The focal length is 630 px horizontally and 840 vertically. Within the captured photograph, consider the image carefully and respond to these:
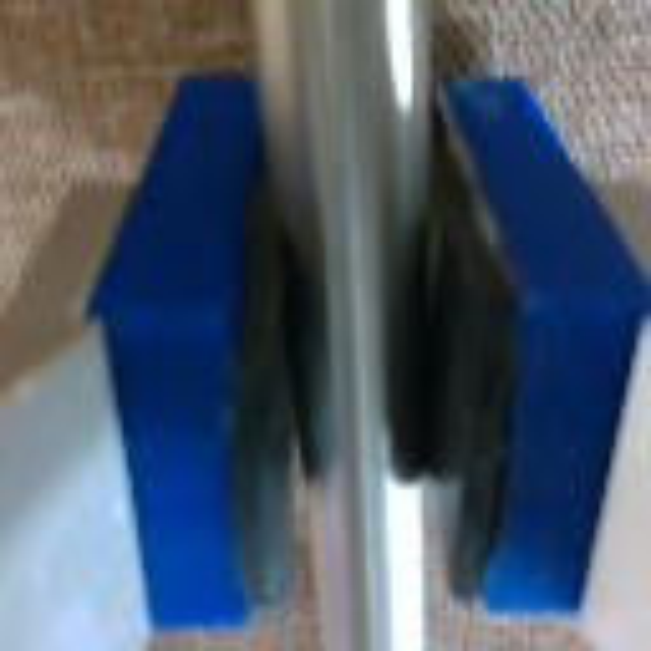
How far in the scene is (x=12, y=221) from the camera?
0.788 ft
